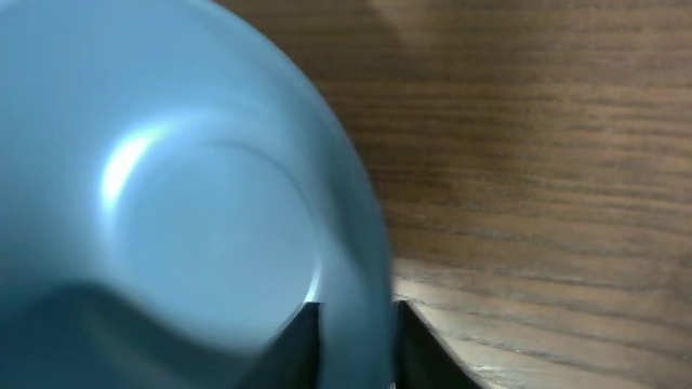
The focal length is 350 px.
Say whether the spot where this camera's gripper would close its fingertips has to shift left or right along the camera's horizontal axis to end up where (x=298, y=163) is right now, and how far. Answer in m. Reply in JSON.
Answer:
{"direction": "left", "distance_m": 0.018}

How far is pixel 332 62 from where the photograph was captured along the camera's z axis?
0.144m

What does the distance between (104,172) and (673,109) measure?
21.8cm

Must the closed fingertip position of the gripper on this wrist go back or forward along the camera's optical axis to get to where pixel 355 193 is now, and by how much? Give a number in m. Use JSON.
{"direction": "forward", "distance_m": 0.044}

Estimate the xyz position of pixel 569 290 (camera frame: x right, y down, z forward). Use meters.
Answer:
(0.082, 0.035, 0.129)

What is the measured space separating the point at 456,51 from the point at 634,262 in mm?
100

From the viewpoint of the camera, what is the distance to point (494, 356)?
137 millimetres

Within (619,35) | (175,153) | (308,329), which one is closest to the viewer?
(308,329)

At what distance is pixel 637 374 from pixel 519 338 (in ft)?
0.134

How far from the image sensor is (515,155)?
0.428 feet

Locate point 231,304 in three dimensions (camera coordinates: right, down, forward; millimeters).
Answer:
(-50, 46, 148)

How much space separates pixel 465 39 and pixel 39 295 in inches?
7.79

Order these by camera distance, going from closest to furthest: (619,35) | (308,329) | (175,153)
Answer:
(308,329), (619,35), (175,153)

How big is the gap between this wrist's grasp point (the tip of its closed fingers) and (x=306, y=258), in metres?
0.049

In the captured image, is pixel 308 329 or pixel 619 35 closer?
pixel 308 329

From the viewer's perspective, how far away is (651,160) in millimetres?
121

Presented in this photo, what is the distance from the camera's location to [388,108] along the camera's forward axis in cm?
14.0

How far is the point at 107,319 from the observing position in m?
0.150

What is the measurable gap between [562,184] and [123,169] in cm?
17.6

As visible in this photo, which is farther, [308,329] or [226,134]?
[226,134]

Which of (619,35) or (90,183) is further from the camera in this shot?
(90,183)

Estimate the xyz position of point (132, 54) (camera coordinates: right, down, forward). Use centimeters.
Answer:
(-8.2, -5.4, 13.2)

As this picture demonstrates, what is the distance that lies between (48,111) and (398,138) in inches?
5.39

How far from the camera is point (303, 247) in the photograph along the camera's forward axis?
0.140 meters

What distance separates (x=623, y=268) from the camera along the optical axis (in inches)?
4.92

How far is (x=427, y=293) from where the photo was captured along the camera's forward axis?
14.1 centimetres

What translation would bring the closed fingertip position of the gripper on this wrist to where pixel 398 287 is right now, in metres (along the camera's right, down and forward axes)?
(0.021, 0.004, 0.049)
